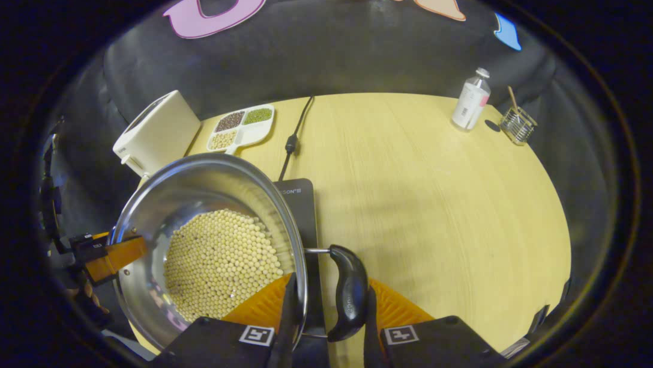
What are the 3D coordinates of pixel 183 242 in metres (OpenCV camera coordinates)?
(-0.194, 0.085, 0.196)

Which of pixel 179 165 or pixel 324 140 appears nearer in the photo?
pixel 179 165

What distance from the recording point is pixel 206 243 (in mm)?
195

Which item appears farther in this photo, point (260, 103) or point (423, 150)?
point (260, 103)

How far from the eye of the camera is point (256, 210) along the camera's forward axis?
7.58 inches

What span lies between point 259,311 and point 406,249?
0.689ft

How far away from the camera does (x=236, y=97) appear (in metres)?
0.419

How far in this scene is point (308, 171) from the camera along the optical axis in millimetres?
316

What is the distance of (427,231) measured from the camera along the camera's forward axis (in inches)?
9.47

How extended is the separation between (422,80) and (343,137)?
33.5 cm

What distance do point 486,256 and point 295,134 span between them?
1.312ft

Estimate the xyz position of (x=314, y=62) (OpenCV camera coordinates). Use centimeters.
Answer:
(-2.7, -32.3, 36.7)

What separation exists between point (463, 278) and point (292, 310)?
25.0cm

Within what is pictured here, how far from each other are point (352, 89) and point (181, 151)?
0.449 metres

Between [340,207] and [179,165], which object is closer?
[179,165]

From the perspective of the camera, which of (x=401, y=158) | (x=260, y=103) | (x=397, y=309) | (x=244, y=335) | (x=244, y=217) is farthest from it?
(x=260, y=103)

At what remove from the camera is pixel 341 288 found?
103 mm

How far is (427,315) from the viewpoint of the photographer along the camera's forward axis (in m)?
0.068

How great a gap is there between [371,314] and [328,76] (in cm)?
50.4

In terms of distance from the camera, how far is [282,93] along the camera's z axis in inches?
17.26

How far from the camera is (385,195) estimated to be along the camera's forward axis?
0.920 feet

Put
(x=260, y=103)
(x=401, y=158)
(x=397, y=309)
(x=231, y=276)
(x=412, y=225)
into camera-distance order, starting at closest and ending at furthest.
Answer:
(x=397, y=309)
(x=231, y=276)
(x=412, y=225)
(x=401, y=158)
(x=260, y=103)

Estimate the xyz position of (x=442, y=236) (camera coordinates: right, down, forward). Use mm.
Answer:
(169, 83, 234)
